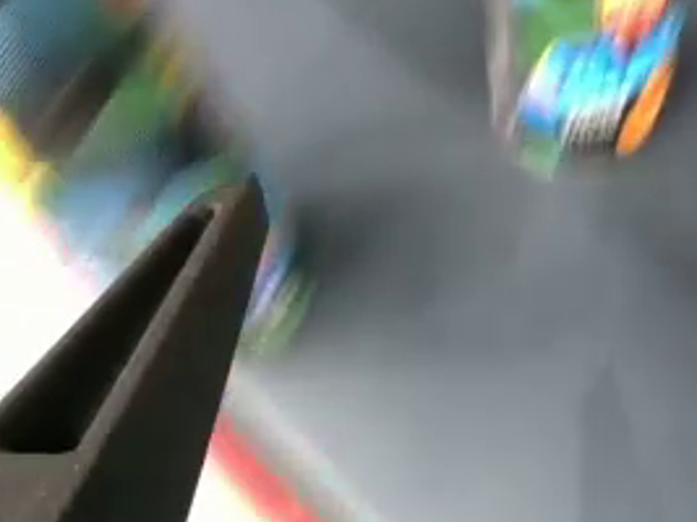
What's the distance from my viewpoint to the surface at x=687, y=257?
about 27.7 cm
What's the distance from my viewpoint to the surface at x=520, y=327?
about 27.8 cm
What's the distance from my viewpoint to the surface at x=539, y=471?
about 25.6 cm
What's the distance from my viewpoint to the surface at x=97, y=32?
about 20.2 cm
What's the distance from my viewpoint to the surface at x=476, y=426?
about 26.5 cm
